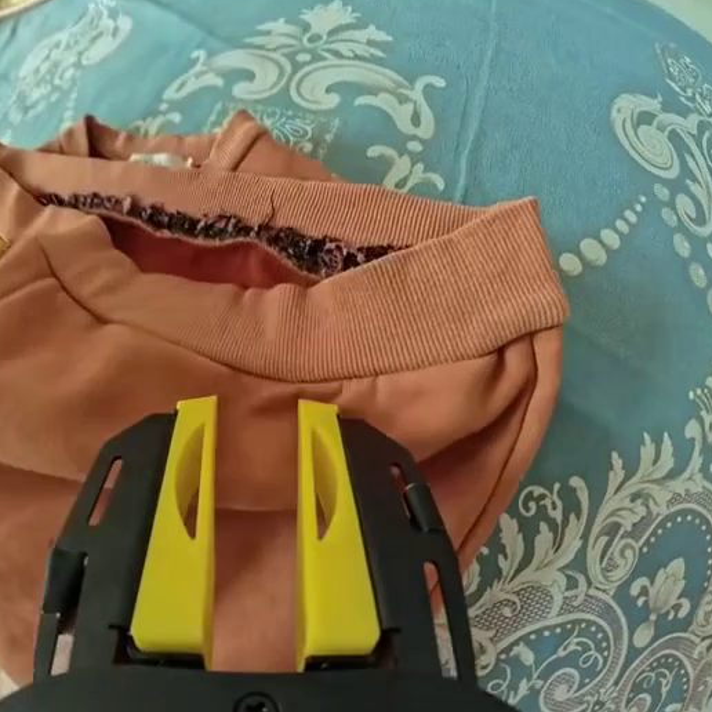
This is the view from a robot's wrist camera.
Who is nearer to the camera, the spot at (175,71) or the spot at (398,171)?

the spot at (398,171)

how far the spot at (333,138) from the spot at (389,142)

Around 2.1 inches.

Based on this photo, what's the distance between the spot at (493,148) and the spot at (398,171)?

approx 3.7 inches

